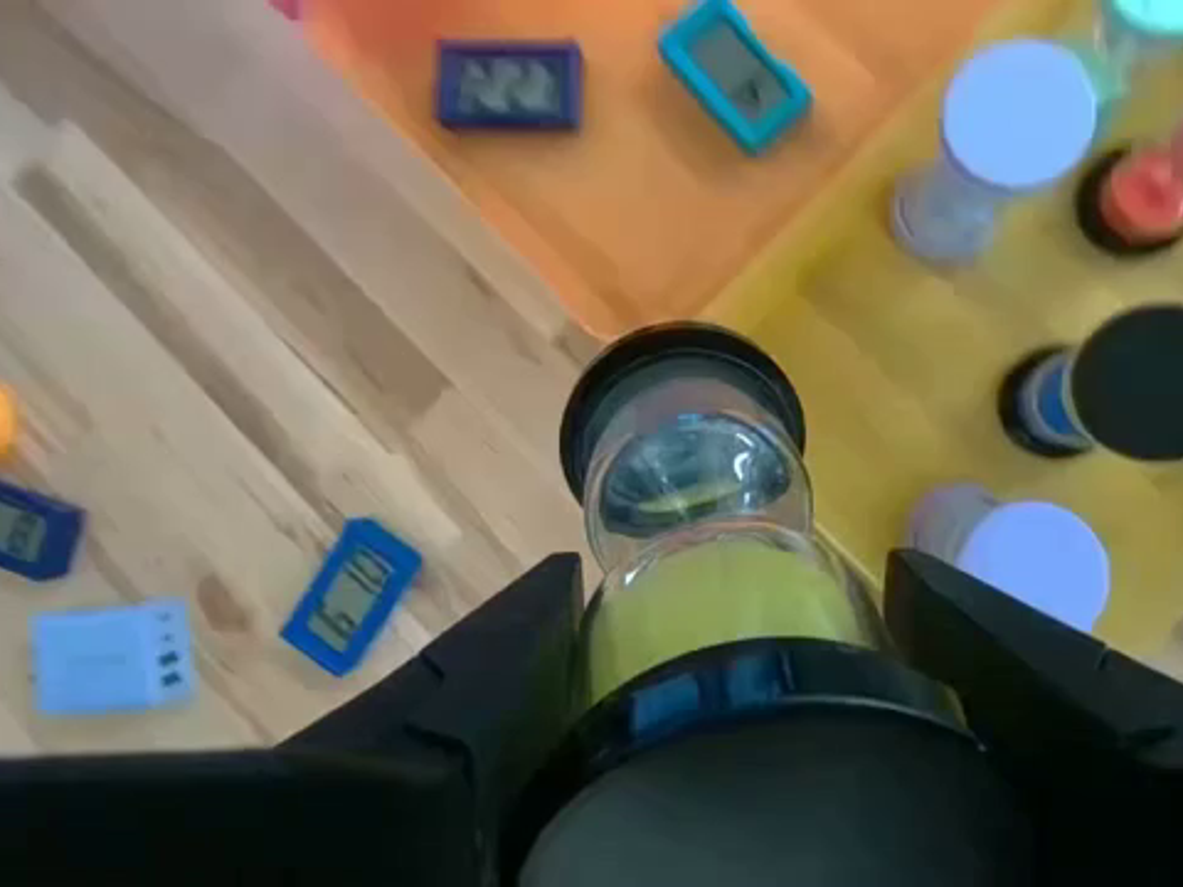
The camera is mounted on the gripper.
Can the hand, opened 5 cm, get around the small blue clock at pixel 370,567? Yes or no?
yes
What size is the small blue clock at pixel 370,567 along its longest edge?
Best guess, 6.5 cm.
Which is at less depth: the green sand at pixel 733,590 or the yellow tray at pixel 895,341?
Closer: the green sand
